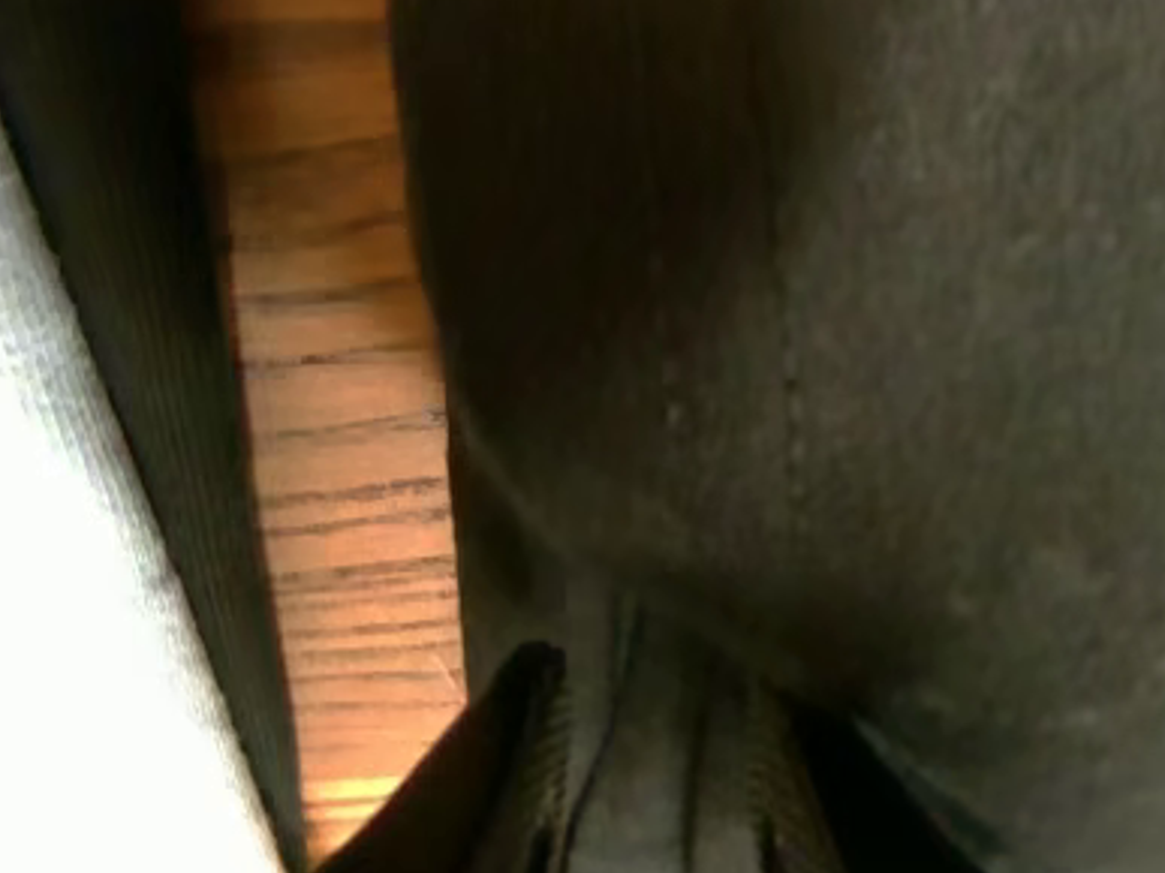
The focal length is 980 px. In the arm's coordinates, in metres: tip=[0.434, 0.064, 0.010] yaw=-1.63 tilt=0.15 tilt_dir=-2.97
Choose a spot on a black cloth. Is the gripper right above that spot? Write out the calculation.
Black cloth: pixel (1018, 221)
Where the gripper would land: (654, 662)
Offset right in the image ≈ 0.029 m
Offset up in the image ≈ 0.045 m
Image right, in the arm's axes = (cos(yaw), sin(yaw)) = (cos(-1.63), sin(-1.63)) = (-0.059, -0.998)
Image up, in the arm's axes = (-sin(yaw), cos(yaw)) = (0.998, -0.059)
Move = offset right · image right + offset up · image up = 0.029 · (-0.059, -0.998) + 0.045 · (0.998, -0.059) = (0.043, -0.032) m
New position = tip + move = (0.434, 0.064) + (0.043, -0.032) = (0.477, 0.032) m
Distance to move = √(0.043² + (-0.032)²) = 0.054 m
Lined up (within 0.02 m)? 0.054 ≥ 0.02, so no
